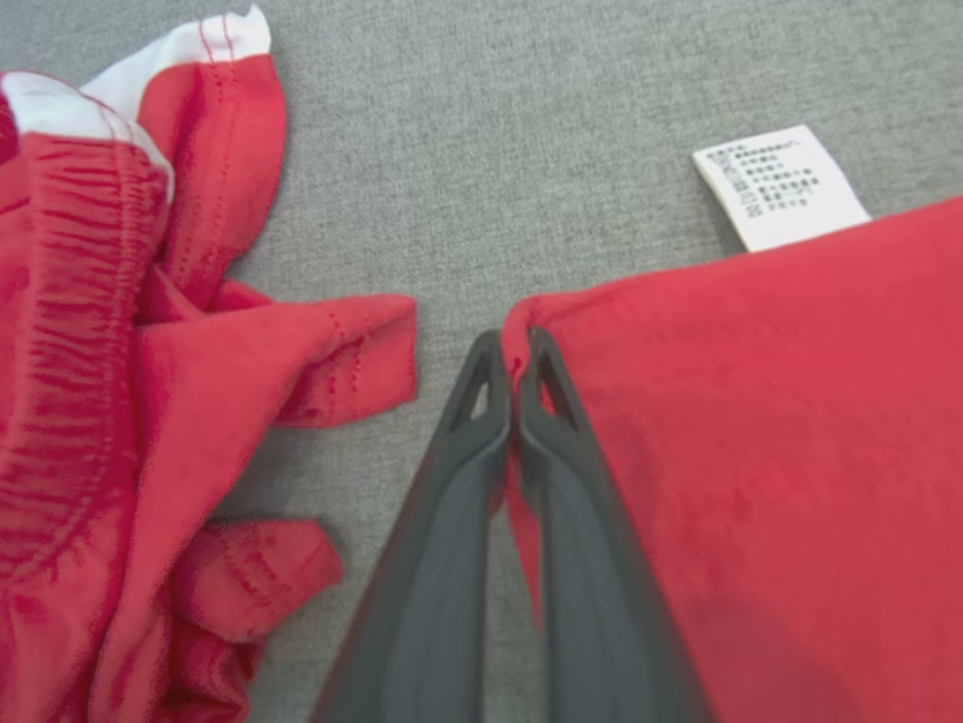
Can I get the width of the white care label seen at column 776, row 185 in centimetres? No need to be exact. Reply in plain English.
That'd be about 3 centimeters.
